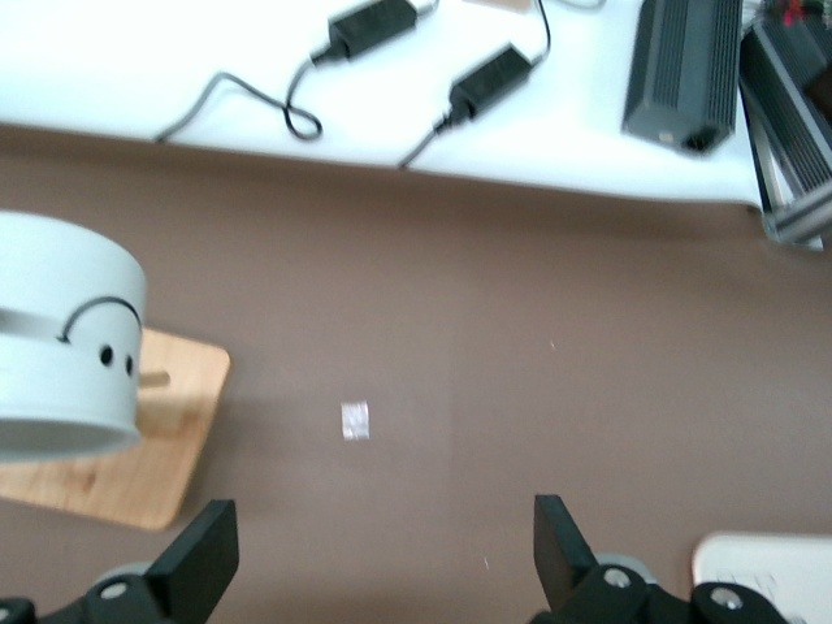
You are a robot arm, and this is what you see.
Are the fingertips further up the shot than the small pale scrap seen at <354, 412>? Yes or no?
No
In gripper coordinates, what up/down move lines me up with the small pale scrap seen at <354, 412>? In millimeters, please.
down 54
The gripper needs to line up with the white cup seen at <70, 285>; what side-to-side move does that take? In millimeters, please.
left 131
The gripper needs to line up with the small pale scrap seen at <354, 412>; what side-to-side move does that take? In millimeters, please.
left 52
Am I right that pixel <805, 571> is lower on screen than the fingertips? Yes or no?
Yes
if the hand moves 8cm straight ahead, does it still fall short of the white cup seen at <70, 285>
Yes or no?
No
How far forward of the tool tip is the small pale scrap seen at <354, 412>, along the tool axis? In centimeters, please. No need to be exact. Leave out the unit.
31
